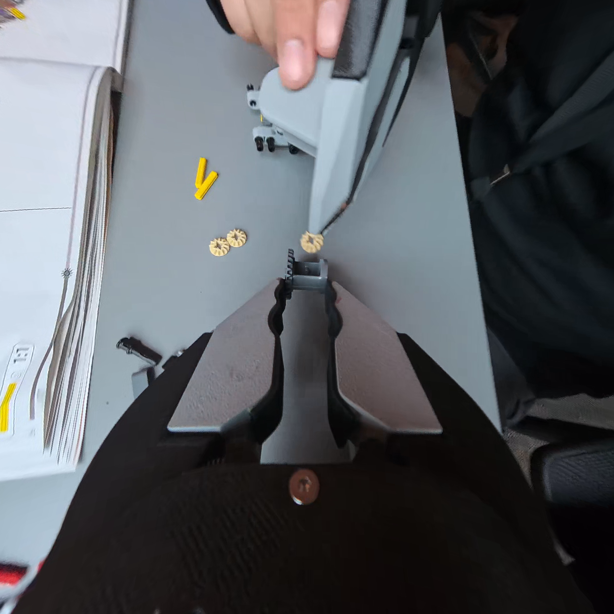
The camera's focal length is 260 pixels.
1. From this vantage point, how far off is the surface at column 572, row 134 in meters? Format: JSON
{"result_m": 0.175}
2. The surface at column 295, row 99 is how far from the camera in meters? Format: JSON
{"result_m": 0.122}
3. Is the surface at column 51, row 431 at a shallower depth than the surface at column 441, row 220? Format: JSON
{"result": true}
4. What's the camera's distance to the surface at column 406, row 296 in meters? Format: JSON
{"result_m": 0.177}
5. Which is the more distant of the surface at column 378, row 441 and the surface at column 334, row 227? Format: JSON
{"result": "surface at column 334, row 227"}
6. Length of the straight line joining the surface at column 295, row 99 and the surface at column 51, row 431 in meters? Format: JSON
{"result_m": 0.206}
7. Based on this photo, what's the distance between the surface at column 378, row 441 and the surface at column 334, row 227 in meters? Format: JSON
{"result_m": 0.151}
